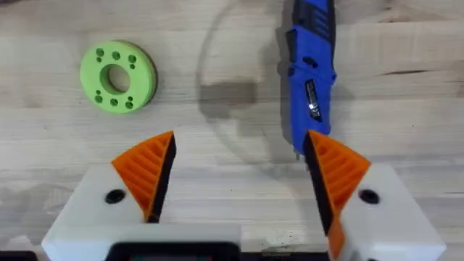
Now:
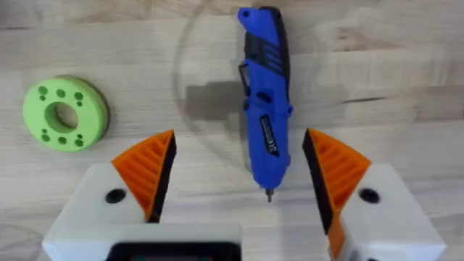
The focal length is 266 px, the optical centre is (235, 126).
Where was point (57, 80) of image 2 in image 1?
[113, 43]
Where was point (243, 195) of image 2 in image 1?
[279, 165]
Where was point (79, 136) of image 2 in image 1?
[129, 98]
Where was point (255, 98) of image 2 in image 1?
[301, 64]
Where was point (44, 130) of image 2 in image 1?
[98, 92]
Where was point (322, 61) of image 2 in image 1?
[366, 31]
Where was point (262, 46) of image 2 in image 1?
[312, 11]
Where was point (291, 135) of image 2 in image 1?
[333, 105]
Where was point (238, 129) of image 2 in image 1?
[279, 98]
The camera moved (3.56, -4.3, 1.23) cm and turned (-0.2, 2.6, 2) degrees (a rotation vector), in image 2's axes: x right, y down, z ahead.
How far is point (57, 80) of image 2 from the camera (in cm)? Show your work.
Same point in image 1: (113, 43)
Lens distortion: small
With the camera's turn undone = (113, 43) rotated by (0.2, -2.6, -2) degrees = (95, 45)
Disparity in x = 95 − 57 = 38 px
Pixels from centre = 95 − 235 = -140 px
Depth = (focal length × move right − pixels from centre × move ahead) / disparity = (266 × 3.56 − (-140) × 1.23) / 38 = (946.96 − (-172.2)) / 38 = 1119.16 / 38 = 29.5 cm
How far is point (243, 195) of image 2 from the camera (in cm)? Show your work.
Same point in image 1: (279, 165)
Lens distortion: small
With the camera's turn undone = (279, 165) rotated by (0.2, -2.6, -2) degrees = (268, 162)
Disparity in y = 162 − 195 = -33 px
Pixels from centre = 162 − 126 = 36 px
Depth = (focal length × move down − pixels from centre × move ahead) / disparity = (266 × (-4.3) − 36 × 1.23) / (-33) = (-1143.8 − 44.28) / (-33) = -1188.08 / (-33) = 36.0 cm
